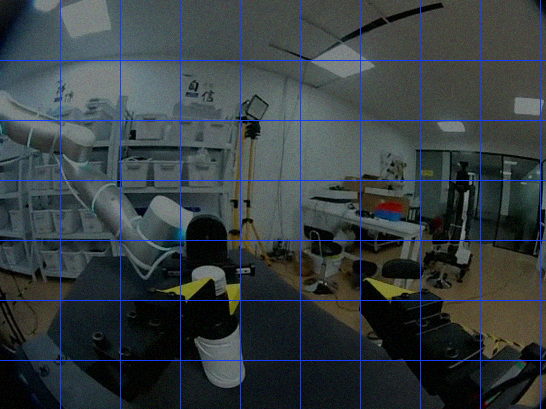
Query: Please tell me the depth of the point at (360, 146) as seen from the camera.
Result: 318 centimeters
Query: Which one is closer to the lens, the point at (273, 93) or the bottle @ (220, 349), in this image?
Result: the bottle @ (220, 349)
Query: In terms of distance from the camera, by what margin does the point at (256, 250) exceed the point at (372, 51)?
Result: 104 centimeters
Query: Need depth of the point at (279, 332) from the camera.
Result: 36 centimeters
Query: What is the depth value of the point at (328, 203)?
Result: 225 centimeters
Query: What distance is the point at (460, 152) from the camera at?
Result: 306 centimeters
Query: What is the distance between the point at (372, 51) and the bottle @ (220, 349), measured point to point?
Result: 251 centimeters
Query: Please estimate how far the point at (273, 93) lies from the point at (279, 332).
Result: 268 centimeters
